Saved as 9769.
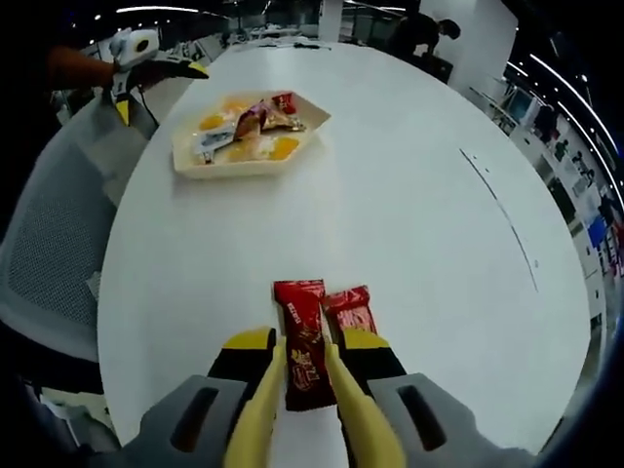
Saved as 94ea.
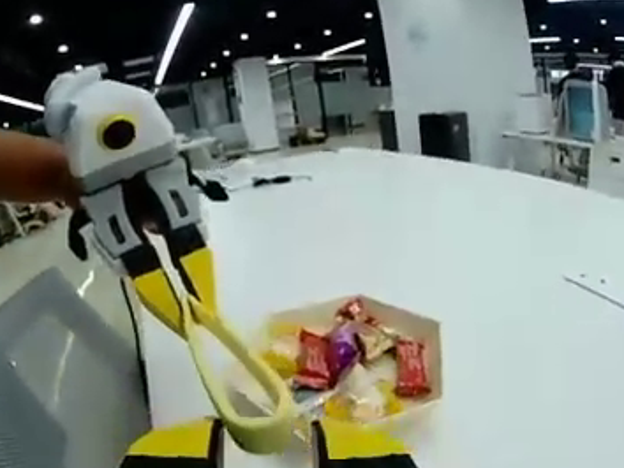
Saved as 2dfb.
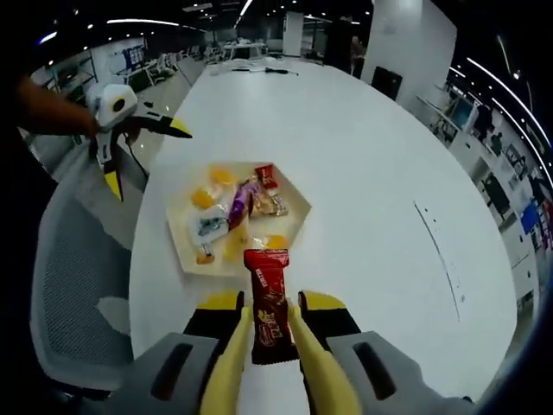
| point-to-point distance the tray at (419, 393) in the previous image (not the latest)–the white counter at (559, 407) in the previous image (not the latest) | 14 centimetres. |
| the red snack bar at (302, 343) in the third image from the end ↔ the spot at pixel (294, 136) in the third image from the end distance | 24 centimetres. |
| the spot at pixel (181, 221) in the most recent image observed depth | 27 centimetres. |
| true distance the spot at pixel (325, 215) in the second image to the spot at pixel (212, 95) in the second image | 564 centimetres. |
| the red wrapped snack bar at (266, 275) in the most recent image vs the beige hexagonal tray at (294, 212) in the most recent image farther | The beige hexagonal tray. |
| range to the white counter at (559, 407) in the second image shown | 26 centimetres. |
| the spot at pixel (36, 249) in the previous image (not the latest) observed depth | 386 centimetres. |
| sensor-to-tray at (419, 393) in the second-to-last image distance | 30 centimetres. |
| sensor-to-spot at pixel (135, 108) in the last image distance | 22 centimetres. |
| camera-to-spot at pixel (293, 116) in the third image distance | 50 centimetres. |
